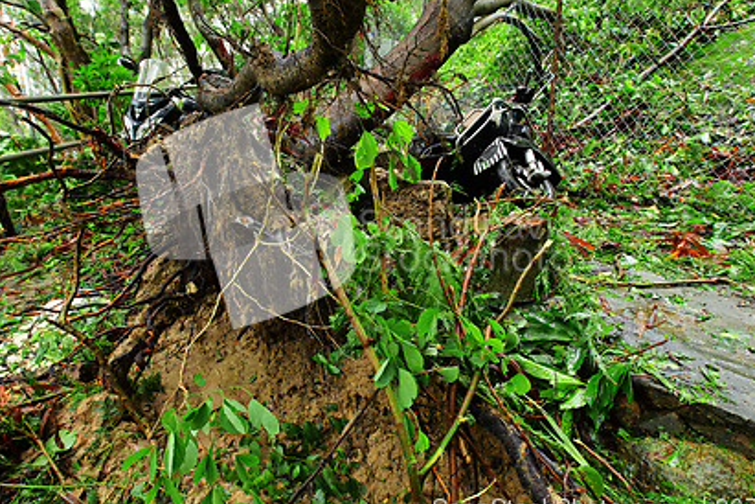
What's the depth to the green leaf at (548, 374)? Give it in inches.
approximately 35.9 in
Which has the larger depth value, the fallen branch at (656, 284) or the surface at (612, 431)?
the fallen branch at (656, 284)
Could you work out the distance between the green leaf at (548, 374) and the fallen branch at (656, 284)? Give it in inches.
approximately 29.6 in
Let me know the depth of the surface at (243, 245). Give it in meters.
approximately 1.087 m
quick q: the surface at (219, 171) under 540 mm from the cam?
no
